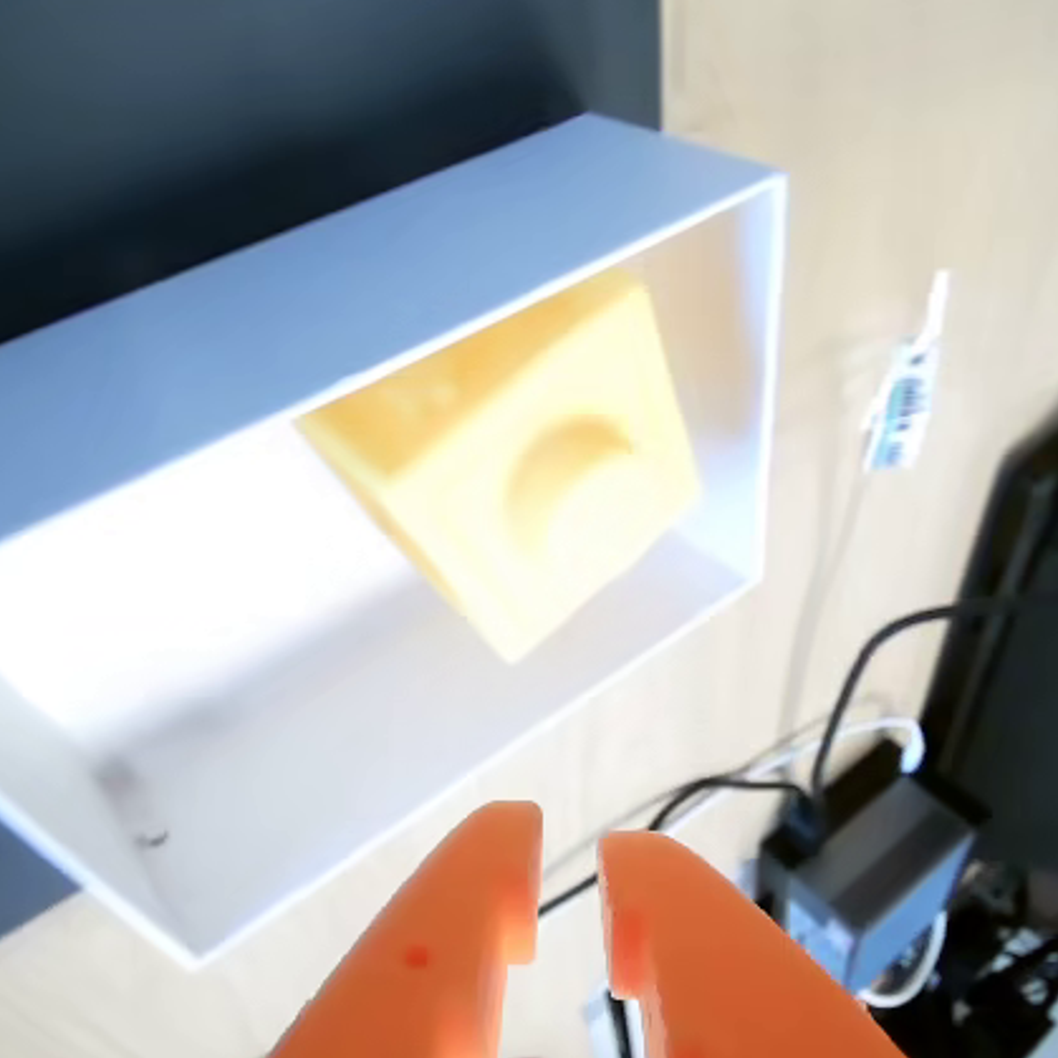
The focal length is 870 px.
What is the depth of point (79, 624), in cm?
18.5
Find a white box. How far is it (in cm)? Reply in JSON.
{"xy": [74, 556], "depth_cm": 17.8}
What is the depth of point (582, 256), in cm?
14.6
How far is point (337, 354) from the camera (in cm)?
13.4
